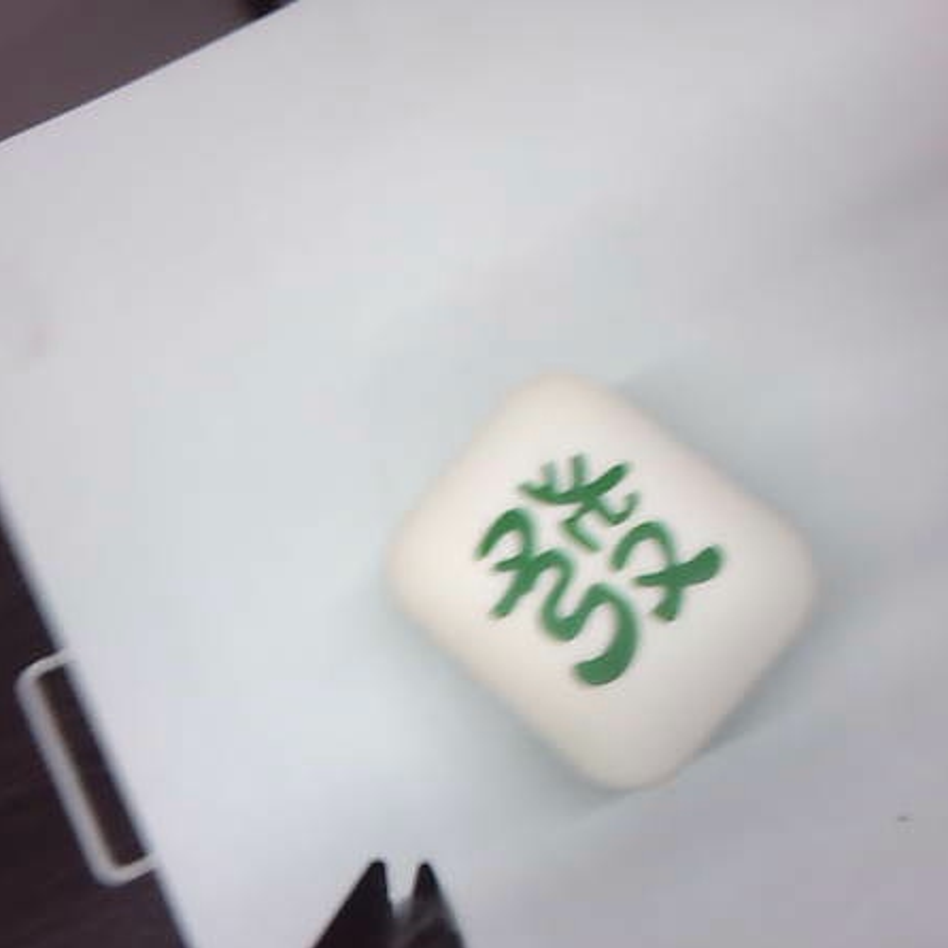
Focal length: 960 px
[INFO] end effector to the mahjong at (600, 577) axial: 5.5 inches
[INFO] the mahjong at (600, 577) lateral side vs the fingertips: right
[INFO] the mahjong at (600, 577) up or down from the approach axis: down
